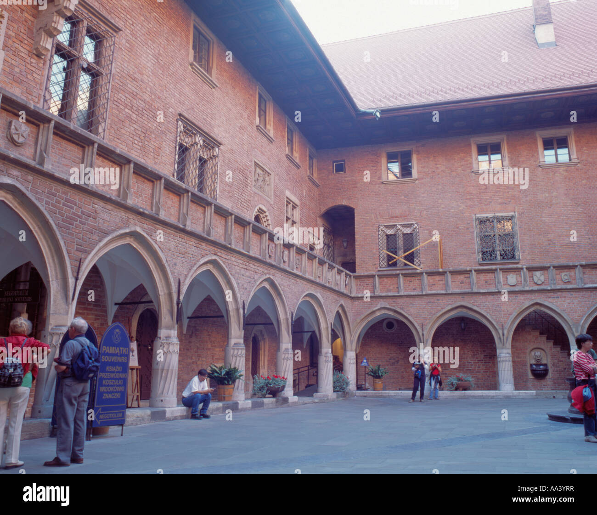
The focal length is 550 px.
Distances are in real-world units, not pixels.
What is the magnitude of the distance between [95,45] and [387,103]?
1487 cm

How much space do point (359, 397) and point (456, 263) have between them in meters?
7.13

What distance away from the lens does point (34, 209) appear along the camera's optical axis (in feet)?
25.7

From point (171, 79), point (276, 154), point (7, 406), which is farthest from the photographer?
point (276, 154)

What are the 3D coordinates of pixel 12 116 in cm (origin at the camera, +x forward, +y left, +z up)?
(767, 402, 198)

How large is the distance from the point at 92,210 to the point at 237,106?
9.60 metres

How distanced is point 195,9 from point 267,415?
1125 centimetres

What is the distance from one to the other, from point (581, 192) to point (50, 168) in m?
21.2

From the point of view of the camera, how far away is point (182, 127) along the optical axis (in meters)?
14.6

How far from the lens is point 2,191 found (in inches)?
293

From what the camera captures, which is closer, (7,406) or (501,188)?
(7,406)

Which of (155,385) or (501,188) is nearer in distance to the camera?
(155,385)

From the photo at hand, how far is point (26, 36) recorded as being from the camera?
31.7 ft

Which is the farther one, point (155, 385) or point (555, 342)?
point (555, 342)

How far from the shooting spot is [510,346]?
71.3 ft

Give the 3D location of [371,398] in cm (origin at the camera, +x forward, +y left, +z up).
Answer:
(2058, -274, -529)

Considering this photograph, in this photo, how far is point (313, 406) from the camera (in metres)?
15.5

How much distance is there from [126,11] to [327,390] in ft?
42.8

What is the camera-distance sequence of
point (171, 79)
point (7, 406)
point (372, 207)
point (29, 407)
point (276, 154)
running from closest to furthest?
point (7, 406) → point (29, 407) → point (171, 79) → point (276, 154) → point (372, 207)

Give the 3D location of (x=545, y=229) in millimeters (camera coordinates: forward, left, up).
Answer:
(22734, -10274, 1185)

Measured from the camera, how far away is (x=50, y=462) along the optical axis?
17.8ft

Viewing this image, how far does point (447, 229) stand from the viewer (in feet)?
77.9

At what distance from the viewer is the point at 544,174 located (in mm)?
23203
